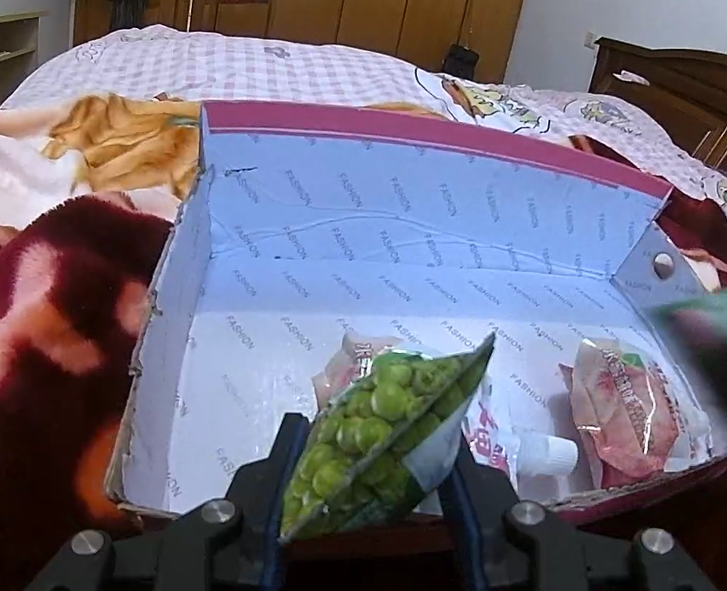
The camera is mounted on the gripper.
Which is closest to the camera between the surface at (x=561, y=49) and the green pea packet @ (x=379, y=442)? green pea packet @ (x=379, y=442)
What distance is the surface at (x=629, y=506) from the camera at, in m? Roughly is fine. 0.14
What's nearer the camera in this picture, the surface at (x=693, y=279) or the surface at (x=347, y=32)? surface at (x=693, y=279)
